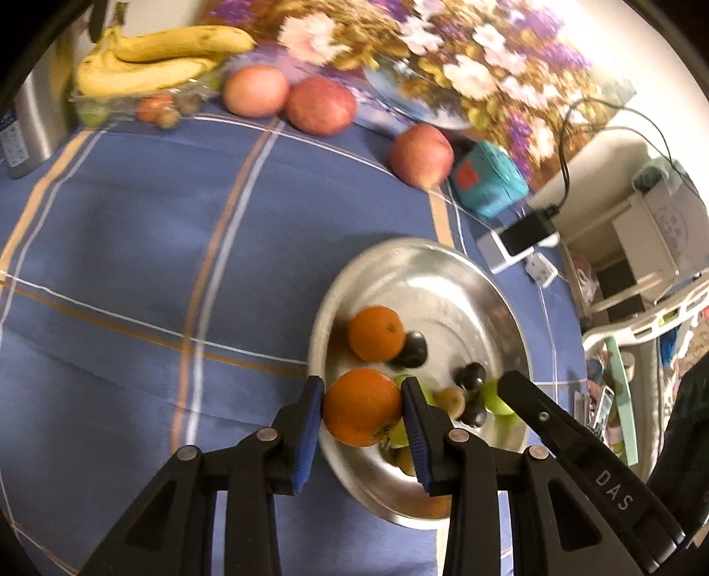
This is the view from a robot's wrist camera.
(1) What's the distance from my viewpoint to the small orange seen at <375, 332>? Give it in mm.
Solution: About 173 millimeters
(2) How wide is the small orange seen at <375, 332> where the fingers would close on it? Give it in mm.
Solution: About 38 millimeters
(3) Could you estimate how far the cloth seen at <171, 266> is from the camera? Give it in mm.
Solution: About 152 millimeters
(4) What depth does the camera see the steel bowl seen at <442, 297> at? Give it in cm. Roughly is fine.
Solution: About 25 centimeters
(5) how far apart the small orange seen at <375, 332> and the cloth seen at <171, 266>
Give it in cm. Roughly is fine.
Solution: About 15 centimeters
